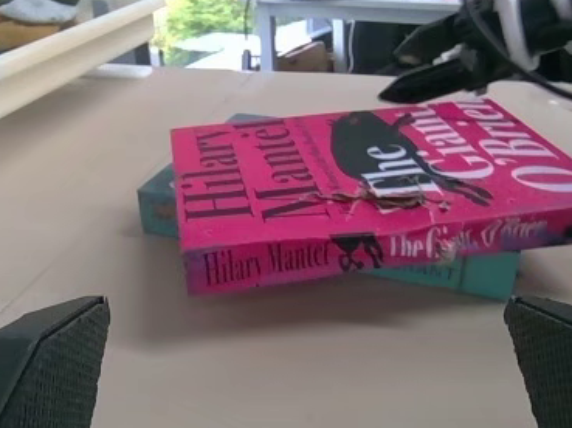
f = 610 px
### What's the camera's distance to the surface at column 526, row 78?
44.1 cm.

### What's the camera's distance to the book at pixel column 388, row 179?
34.0 cm.

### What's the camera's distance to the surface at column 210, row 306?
32.3 cm.

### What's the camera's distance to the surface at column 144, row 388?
26.5 cm.

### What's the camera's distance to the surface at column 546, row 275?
35.6 cm.

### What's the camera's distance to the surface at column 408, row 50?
48.3 cm.

